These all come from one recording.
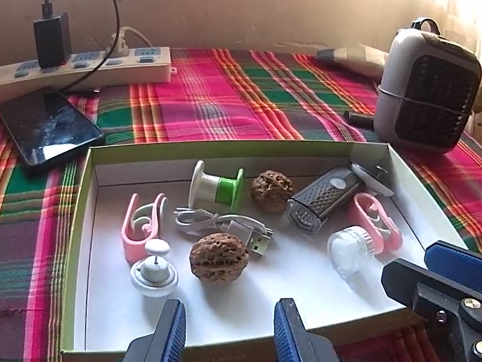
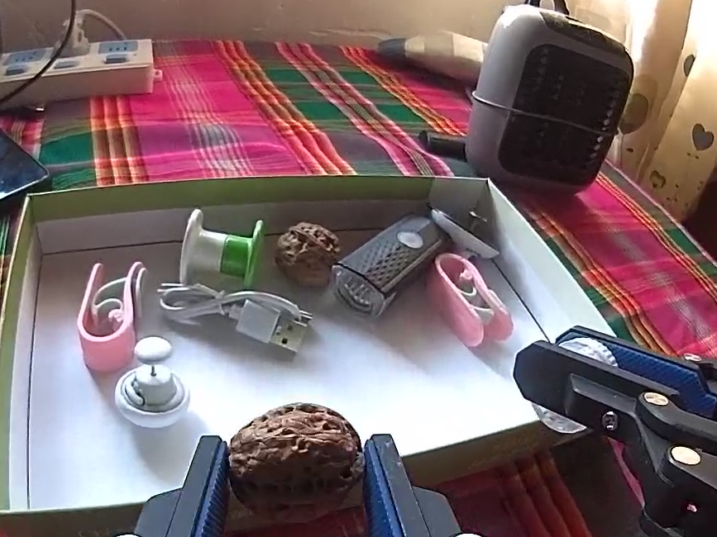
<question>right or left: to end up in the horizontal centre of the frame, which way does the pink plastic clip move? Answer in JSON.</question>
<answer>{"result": "left"}</answer>
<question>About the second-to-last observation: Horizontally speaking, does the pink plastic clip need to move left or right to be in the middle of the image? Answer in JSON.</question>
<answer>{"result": "right"}</answer>
